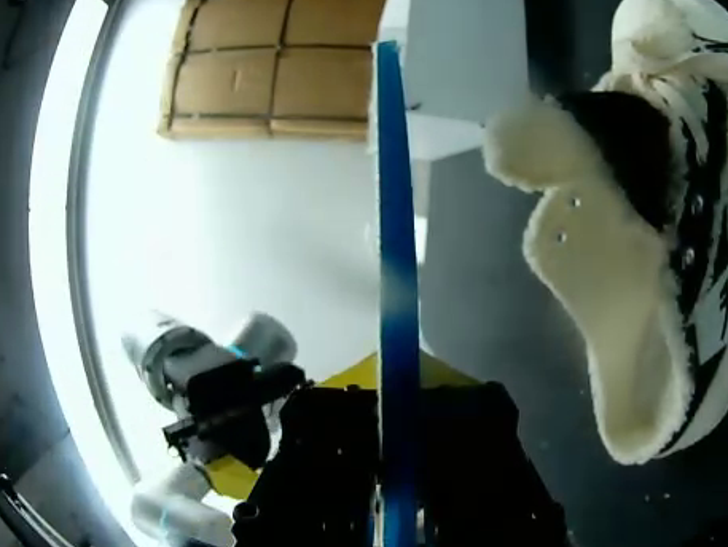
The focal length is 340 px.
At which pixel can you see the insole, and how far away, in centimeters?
[394, 318], 7.5 centimeters

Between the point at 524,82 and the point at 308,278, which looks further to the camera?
the point at 308,278

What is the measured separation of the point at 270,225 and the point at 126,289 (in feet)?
3.087

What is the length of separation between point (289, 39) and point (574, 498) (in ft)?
5.521

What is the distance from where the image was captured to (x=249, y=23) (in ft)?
3.928

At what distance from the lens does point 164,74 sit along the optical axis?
1.224 meters

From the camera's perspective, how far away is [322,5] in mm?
1186

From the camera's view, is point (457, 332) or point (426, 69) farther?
point (457, 332)

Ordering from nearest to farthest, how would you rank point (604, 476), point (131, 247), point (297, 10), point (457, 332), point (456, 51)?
point (604, 476) → point (456, 51) → point (457, 332) → point (297, 10) → point (131, 247)

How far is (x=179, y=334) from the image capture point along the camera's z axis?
0.971 ft

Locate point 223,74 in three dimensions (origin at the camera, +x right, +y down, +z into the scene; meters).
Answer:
(-0.670, -0.873, 1.250)

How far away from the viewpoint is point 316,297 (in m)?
1.571

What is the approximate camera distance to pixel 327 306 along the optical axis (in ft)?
5.193

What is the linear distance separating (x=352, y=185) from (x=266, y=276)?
579 millimetres

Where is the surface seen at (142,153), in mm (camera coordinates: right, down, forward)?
(-1174, -568, 1401)

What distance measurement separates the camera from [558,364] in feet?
0.834

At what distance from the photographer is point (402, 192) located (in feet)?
0.262

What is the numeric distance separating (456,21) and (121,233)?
1850mm
